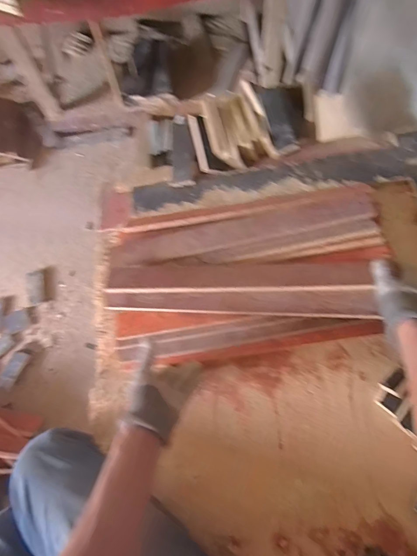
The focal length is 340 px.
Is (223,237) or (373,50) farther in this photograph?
(373,50)

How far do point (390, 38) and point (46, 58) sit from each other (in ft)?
4.805

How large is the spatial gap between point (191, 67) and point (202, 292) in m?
1.631

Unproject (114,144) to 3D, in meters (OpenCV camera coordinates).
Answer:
(-0.489, -0.693, 1.747)

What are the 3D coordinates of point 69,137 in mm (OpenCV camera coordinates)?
(-709, -720, 1718)

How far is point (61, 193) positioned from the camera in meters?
1.688

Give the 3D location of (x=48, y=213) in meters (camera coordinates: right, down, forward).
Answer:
(-0.786, -0.318, 1.650)

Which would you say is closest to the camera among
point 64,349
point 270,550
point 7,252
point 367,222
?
point 270,550

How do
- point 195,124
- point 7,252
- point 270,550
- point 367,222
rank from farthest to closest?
point 7,252 > point 195,124 > point 367,222 > point 270,550

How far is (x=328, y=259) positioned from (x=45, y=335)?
1.170m

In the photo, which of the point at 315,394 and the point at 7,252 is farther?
the point at 7,252

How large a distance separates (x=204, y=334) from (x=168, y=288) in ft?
0.339

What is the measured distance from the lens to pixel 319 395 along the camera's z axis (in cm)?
57.7

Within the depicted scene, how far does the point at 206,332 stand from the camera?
596mm

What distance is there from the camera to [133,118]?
1683 millimetres

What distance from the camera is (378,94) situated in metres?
0.978

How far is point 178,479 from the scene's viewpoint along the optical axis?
0.544 metres

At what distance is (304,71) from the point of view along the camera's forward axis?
114.8 centimetres

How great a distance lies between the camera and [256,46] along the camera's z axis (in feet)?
4.996

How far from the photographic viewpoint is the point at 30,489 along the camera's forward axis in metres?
0.501

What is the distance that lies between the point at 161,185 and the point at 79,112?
1232 millimetres

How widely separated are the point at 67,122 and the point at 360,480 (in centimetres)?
185.4

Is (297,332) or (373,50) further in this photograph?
(373,50)
